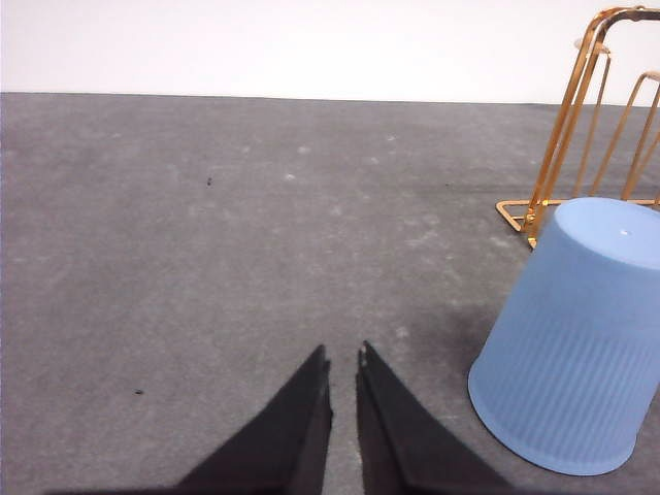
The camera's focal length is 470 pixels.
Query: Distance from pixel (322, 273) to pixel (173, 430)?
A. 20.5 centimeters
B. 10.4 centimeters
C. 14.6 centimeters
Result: C.
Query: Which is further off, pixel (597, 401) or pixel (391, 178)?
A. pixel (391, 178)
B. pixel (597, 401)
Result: A.
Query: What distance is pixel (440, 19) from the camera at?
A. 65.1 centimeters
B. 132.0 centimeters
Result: A.
